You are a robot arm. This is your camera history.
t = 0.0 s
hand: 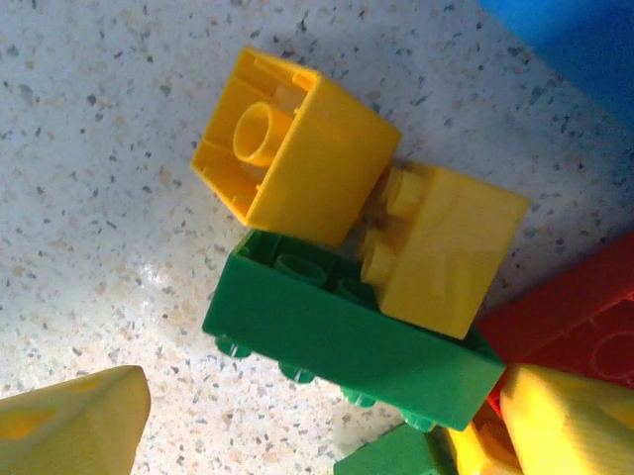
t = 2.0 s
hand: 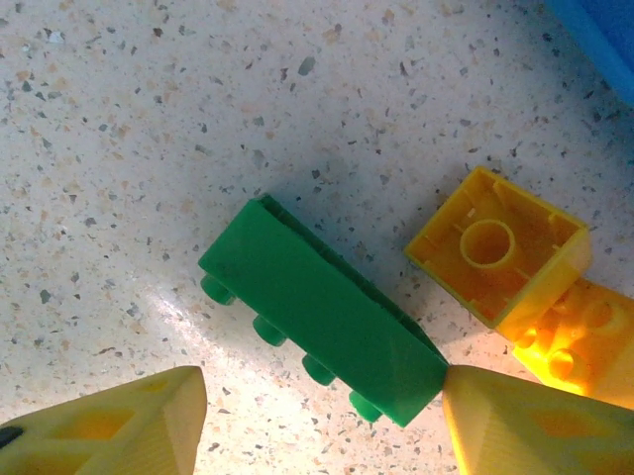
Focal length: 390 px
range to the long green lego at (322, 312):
3.3 inches
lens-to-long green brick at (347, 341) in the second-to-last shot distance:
3.2 inches
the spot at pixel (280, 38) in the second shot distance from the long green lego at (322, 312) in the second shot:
2.9 inches
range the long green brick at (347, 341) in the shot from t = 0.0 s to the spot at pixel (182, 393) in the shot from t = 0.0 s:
2.7 inches
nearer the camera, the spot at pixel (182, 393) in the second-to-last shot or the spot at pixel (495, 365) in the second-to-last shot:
the spot at pixel (495, 365) in the second-to-last shot
